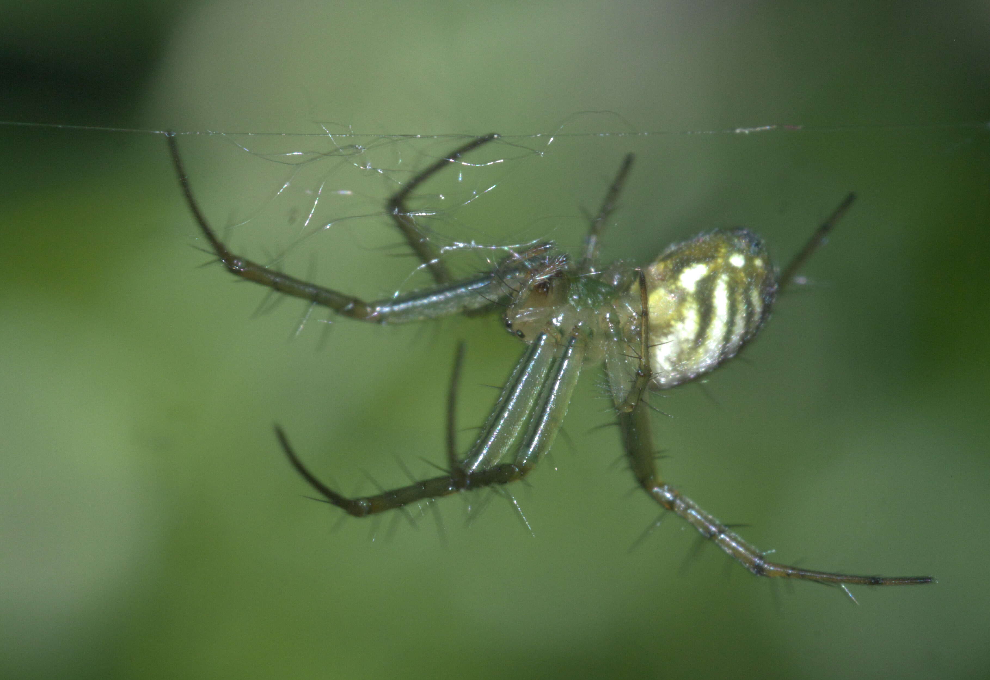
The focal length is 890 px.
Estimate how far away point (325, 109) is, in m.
0.02
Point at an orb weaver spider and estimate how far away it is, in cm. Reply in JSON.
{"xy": [564, 340], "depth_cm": 1.7}
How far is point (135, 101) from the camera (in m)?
0.02
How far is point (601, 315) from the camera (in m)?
0.02
